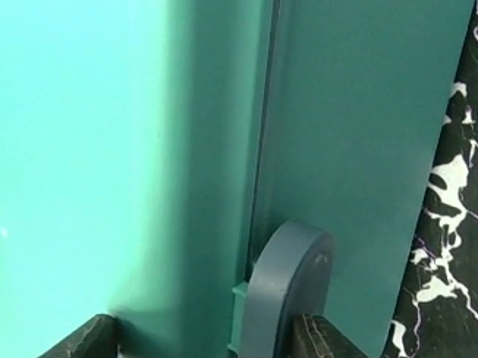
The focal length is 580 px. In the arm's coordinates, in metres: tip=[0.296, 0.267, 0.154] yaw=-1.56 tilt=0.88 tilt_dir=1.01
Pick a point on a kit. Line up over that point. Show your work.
Kit: at (90, 123)
Spot straight below the gripper: (205, 325)
Offset right in the image ~ -0.018 m
Offset up in the image ~ 0.052 m
Image right, in the arm's axes = (cos(yaw), sin(yaw)) = (cos(-1.56), sin(-1.56)) = (0.011, -1.000)
Image up, in the arm's axes = (-sin(yaw), cos(yaw)) = (1.000, 0.011)
Move = offset right * image right + offset up * image up = -0.018 * (0.011, -1.000) + 0.052 * (1.000, 0.011) = (0.052, 0.019) m
Goal = tip + move = (0.296, 0.267) + (0.052, 0.019) = (0.348, 0.286) m
Distance to move = sqrt(0.052**2 + 0.019**2) = 0.055 m
Lined up before moving (within 0.02 m)? 0.055 >= 0.02, so no
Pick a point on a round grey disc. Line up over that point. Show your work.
Round grey disc: at (283, 288)
Spot straight below the gripper: (205, 325)
Offset right in the image ~ 0.016 m
Offset up in the image ~ 0.014 m
Image right, in the arm's axes = (cos(yaw), sin(yaw)) = (cos(-1.56), sin(-1.56)) = (0.011, -1.000)
Image up, in the arm's axes = (-sin(yaw), cos(yaw)) = (1.000, 0.011)
Move = offset right * image right + offset up * image up = 0.016 * (0.011, -1.000) + 0.014 * (1.000, 0.011) = (0.014, -0.016) m
Goal = tip + move = (0.296, 0.267) + (0.014, -0.016) = (0.310, 0.251) m
Distance to move = sqrt(0.014**2 + (-0.016)**2) = 0.021 m
Lined up before moving (within 0.02 m)? 0.021 >= 0.02, so no
